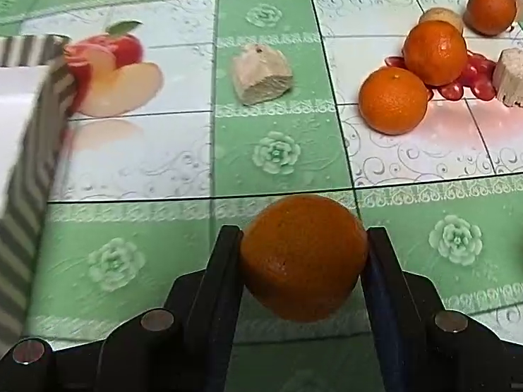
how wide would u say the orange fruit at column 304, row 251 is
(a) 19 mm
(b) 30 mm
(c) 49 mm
(b) 30 mm
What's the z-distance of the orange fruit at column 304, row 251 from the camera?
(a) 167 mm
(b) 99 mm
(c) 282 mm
(b) 99 mm
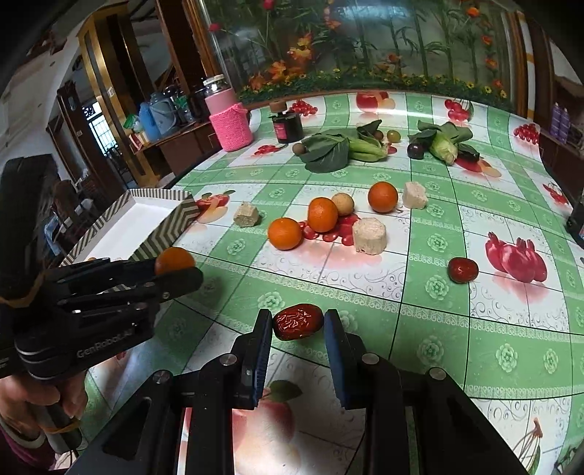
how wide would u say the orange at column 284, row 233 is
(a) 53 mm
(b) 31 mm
(b) 31 mm
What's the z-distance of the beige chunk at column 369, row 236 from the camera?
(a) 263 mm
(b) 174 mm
(b) 174 mm
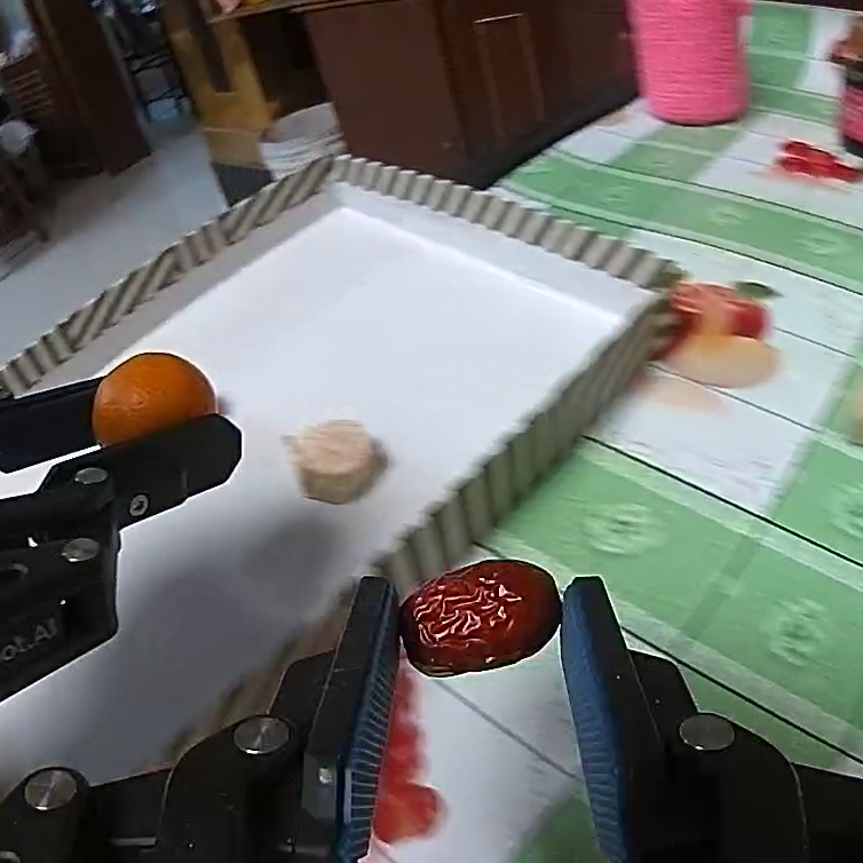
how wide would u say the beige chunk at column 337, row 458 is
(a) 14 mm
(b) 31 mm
(b) 31 mm
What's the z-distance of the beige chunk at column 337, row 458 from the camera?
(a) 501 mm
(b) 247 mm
(b) 247 mm
